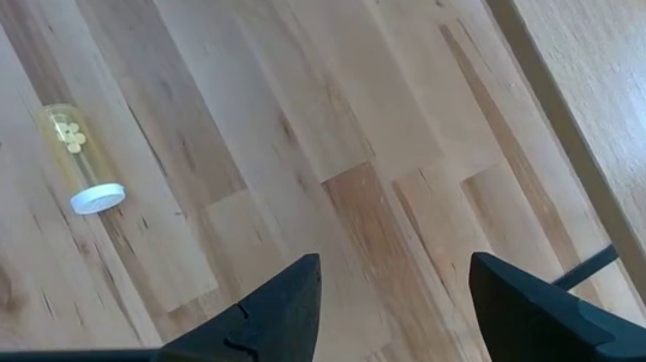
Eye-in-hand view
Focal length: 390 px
How far is the white cap beyond where the jaws currently end, along the gripper axis in inches?
~4.5 inches
is the white cap more right than the gripper fingers
Answer yes or no.
no
